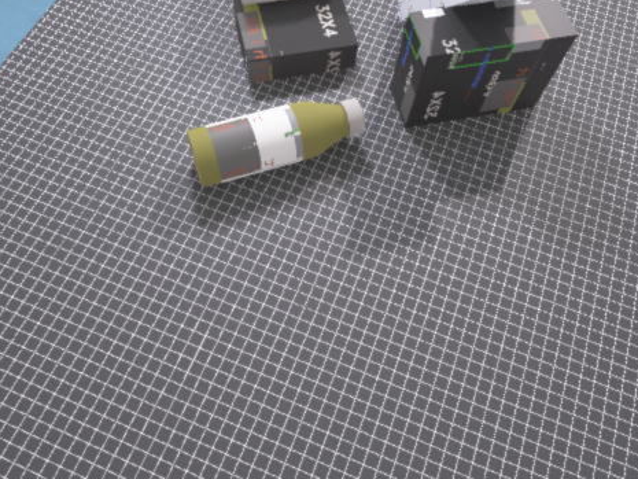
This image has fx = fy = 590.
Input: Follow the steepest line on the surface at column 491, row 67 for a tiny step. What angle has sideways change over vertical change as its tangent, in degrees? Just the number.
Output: 0
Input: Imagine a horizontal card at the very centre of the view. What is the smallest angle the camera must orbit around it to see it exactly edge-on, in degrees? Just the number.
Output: 63
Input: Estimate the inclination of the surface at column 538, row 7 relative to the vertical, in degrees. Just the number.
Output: 90
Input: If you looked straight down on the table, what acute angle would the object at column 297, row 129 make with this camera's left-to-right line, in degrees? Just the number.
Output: 20
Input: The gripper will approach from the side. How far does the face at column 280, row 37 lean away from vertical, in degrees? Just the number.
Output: 90
